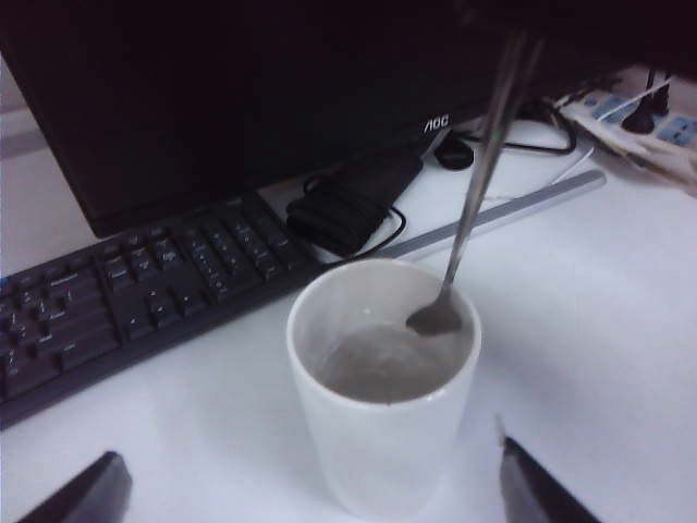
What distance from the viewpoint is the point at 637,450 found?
295 mm

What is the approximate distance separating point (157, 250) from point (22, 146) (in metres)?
0.167

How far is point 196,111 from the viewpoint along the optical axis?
1.031 feet

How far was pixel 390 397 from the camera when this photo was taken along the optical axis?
0.262m

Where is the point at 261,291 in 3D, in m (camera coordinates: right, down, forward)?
(-0.073, 0.022, 0.375)

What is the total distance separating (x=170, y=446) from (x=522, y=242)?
322 mm

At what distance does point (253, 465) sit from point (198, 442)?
4.0cm

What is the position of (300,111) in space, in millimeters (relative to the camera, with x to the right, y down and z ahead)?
(-41, -107, 350)

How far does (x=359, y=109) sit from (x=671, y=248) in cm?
29.1

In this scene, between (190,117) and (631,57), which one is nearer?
(631,57)

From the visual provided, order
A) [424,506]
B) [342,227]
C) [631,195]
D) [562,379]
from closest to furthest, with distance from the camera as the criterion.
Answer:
[424,506], [562,379], [342,227], [631,195]

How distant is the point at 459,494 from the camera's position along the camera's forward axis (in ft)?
0.921

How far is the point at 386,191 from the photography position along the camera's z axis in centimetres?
46.5

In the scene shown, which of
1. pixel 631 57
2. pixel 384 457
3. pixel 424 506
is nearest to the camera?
pixel 631 57

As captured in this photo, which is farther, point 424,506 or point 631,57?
point 424,506

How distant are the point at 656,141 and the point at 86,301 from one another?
630mm

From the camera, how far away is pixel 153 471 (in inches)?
11.73

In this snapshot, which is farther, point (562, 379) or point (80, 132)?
point (562, 379)

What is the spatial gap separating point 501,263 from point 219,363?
0.242 metres

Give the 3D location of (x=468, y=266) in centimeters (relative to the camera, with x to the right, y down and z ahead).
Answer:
(9.4, 0.3, 42.0)

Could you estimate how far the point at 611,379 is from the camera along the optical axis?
0.332 metres

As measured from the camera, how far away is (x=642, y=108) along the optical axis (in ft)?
2.017

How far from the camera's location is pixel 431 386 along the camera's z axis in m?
0.253
